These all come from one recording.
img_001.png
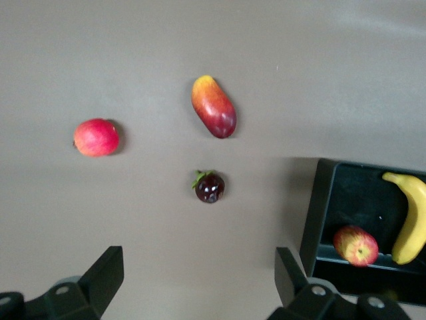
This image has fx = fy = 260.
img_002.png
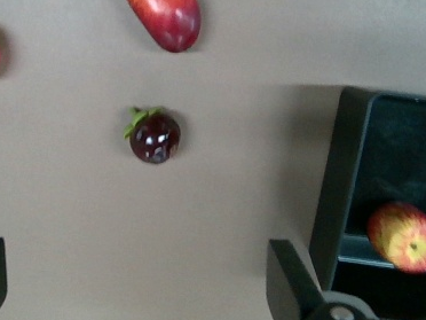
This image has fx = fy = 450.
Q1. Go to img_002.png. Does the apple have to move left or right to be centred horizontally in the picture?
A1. left

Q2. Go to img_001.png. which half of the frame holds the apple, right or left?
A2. right

